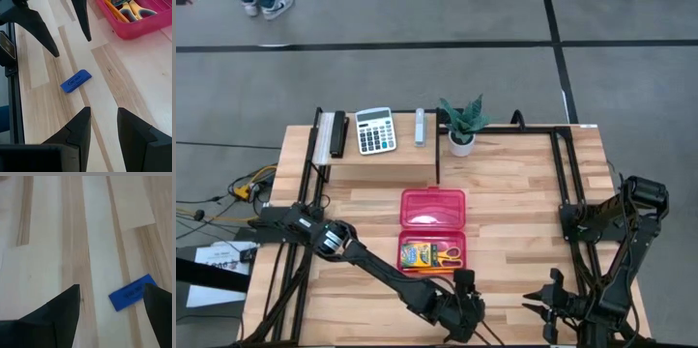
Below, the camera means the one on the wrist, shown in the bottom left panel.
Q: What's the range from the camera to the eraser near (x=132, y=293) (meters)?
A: Close to 0.158 m.
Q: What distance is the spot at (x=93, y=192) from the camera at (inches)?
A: Close to 9.1 in.
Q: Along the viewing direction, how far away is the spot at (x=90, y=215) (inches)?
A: Maybe 8.6 in.
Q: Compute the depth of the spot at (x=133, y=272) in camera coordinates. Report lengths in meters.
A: Maybe 0.170 m.
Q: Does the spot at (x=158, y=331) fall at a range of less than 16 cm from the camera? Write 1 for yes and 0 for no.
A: 1
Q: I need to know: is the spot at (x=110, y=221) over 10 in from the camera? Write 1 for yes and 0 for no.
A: 0
